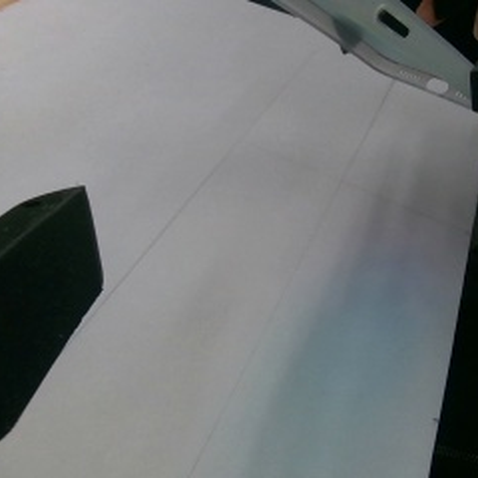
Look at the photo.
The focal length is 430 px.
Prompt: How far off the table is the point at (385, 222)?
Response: 0.0 centimeters

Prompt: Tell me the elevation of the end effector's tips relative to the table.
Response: 15.5 centimeters

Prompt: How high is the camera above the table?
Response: 23.4 centimeters

